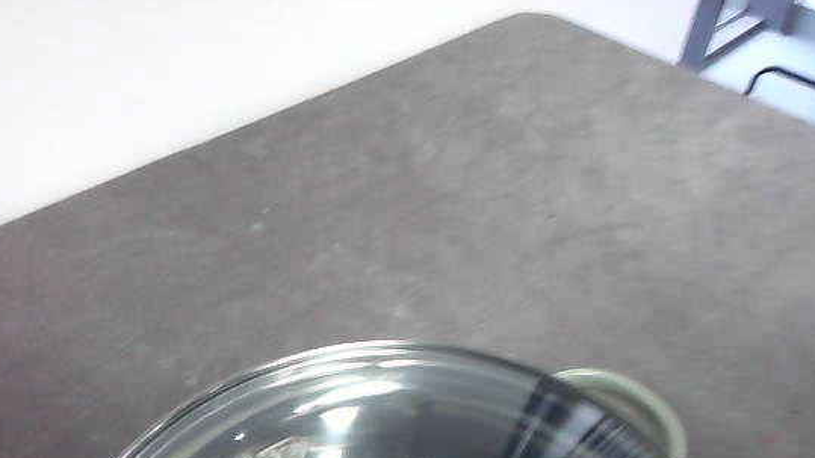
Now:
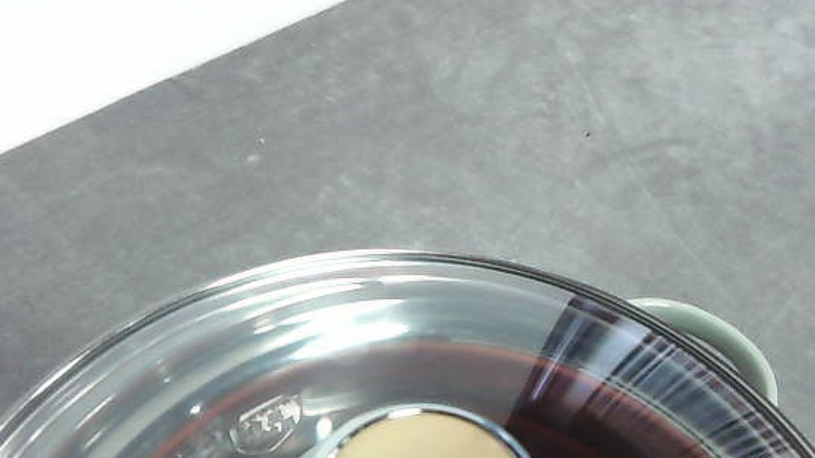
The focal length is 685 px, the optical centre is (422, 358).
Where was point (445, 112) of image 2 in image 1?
[427, 191]
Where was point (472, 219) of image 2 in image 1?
[448, 287]
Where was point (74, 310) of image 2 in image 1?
[98, 356]
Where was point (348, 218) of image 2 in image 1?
[340, 282]
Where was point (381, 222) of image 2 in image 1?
[369, 287]
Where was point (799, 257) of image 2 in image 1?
[726, 330]
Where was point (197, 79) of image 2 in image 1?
[207, 153]
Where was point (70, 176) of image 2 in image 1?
[93, 236]
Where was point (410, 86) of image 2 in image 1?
[397, 167]
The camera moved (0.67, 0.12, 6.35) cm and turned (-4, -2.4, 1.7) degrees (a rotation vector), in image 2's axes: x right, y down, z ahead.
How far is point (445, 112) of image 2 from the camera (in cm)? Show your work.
Same point in image 1: (427, 191)
Lens distortion: small
Corrected for the turn = (427, 191) rotated by (4, 2.4, -1.7) degrees = (450, 139)
Disparity in y = 139 - 112 = 27 px
Pixels from centre = 139 - 358 = -219 px
Depth = (focal length * move down - pixels from centre * move ahead) / disparity = (685 * 0.12 - (-219) * 6.35) / 27 = (82.2 - (-1390.65)) / 27 = 1472.85 / 27 = 54.5 cm
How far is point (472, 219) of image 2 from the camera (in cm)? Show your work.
Same point in image 1: (448, 287)
Lens distortion: small
Corrected for the turn = (448, 287) rotated by (4, 2.4, -1.7) degrees = (474, 237)
Disparity in y = 237 - 219 = 18 px
Pixels from centre = 237 - 358 = -121 px
Depth = (focal length * move down - pixels from centre * move ahead) / disparity = (685 * 0.12 - (-121) * 6.35) / 18 = (82.2 - (-768.35)) / 18 = 850.55 / 18 = 47.3 cm
